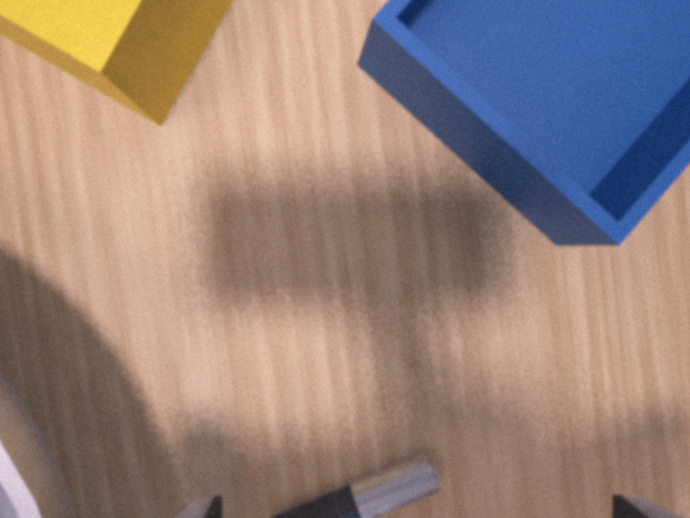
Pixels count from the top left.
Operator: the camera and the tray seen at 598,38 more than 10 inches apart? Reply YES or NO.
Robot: NO.
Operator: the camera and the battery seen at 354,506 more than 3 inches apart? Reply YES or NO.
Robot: YES.
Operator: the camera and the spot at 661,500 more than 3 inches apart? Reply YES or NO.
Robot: YES.
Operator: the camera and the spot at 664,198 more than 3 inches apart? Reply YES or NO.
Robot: YES.
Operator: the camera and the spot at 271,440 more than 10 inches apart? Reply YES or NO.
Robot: NO.
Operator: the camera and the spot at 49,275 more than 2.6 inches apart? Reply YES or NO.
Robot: YES.
